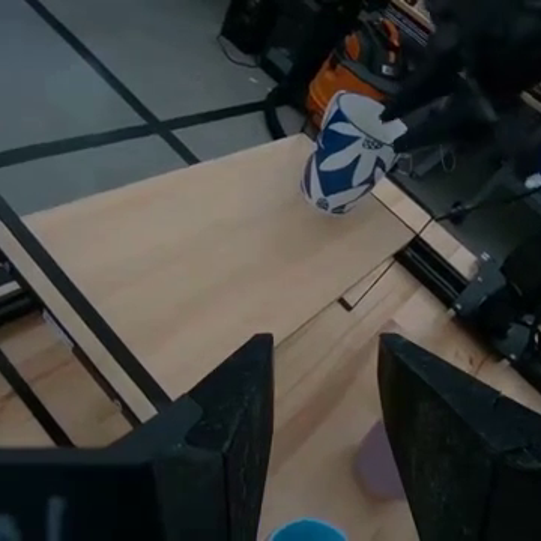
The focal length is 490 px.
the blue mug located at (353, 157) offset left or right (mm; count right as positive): +54
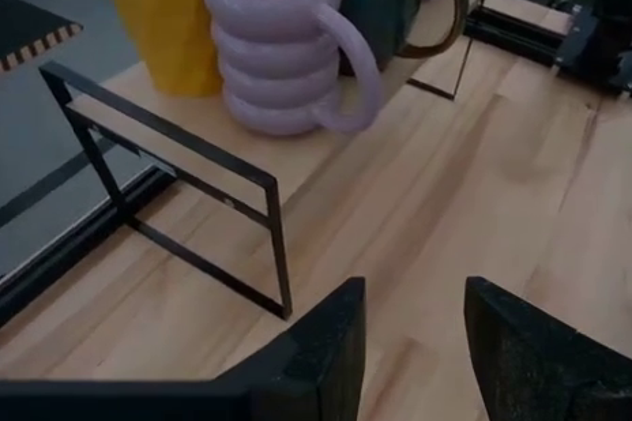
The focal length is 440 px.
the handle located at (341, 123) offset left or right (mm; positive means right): -39
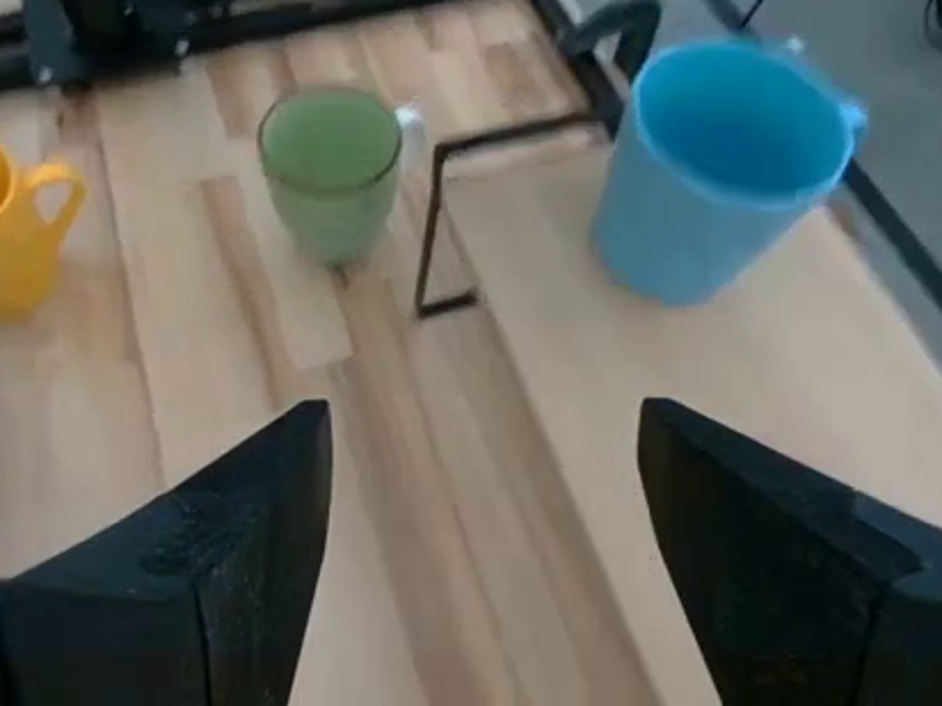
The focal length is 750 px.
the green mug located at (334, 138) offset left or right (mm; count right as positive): -71
